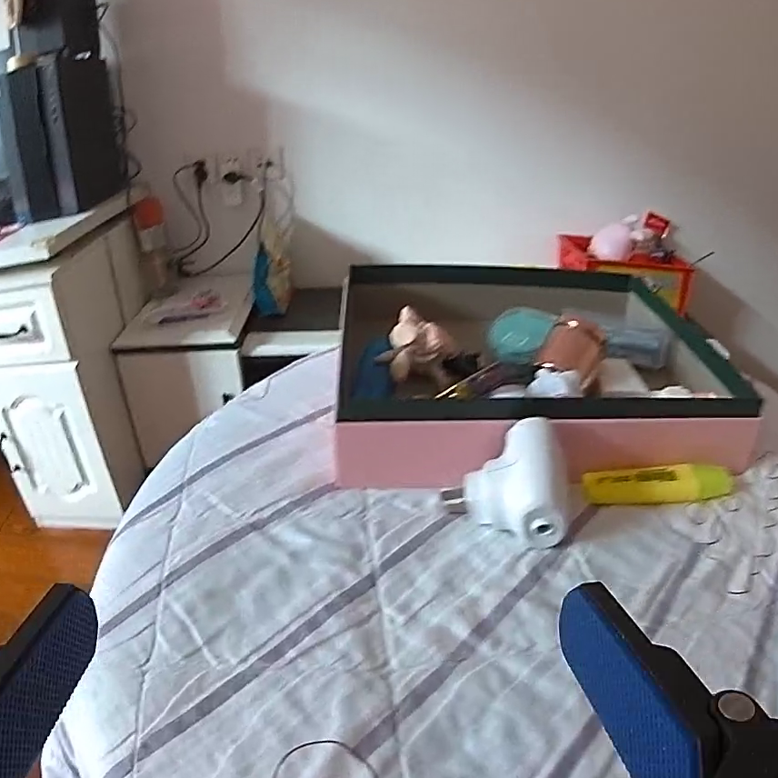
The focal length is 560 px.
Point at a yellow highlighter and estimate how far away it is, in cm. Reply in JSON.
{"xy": [659, 484], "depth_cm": 29.0}
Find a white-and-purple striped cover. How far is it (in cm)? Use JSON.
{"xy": [382, 692], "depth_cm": 21.2}
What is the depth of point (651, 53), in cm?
104.4
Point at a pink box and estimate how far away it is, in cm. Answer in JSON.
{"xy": [653, 441], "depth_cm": 29.5}
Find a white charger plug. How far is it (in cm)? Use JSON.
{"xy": [518, 487], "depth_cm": 26.4}
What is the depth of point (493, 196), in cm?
131.6
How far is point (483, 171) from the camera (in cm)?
128.3
